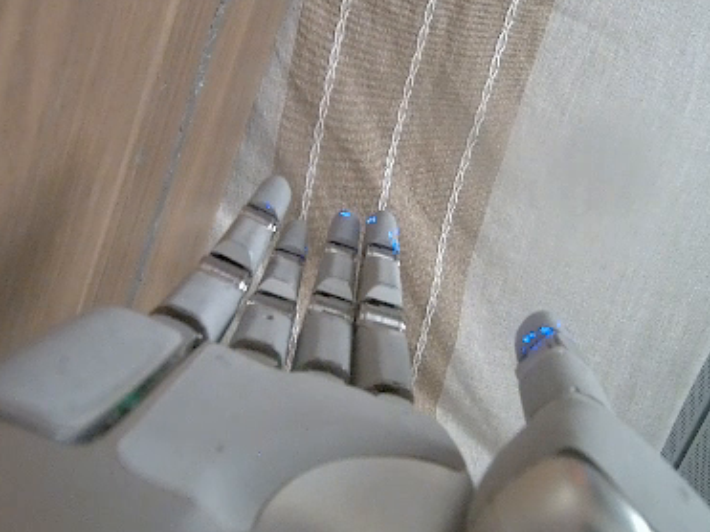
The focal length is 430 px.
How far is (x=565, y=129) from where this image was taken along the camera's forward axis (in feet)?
1.989

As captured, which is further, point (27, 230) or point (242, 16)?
point (242, 16)

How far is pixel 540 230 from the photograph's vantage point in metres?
0.639

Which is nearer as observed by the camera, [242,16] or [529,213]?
[242,16]

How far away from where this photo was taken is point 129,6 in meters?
0.189

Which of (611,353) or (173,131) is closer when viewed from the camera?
(173,131)

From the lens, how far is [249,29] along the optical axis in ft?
1.317

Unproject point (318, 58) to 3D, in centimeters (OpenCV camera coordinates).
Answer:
(-4.7, -25.0, 56.2)

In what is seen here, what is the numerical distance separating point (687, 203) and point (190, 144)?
702mm

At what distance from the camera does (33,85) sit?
0.149m

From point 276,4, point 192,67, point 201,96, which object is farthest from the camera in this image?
point 276,4

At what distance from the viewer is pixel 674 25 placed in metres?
0.584

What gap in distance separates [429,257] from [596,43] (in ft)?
1.150

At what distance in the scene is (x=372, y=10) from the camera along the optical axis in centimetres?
55.8

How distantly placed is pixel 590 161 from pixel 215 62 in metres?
0.532

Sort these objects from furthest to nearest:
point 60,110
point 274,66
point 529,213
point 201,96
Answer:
point 529,213
point 274,66
point 201,96
point 60,110

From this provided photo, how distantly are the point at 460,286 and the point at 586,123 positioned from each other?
277 mm

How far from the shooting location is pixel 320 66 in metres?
0.564

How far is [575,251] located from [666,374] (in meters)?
0.267

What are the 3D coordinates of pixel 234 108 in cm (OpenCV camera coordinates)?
(-12.6, -15.2, 45.0)

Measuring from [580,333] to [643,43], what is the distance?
0.398m

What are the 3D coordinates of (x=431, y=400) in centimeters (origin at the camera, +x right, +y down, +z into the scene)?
(12.2, 20.0, 68.1)

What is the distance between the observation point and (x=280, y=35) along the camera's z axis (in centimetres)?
55.4
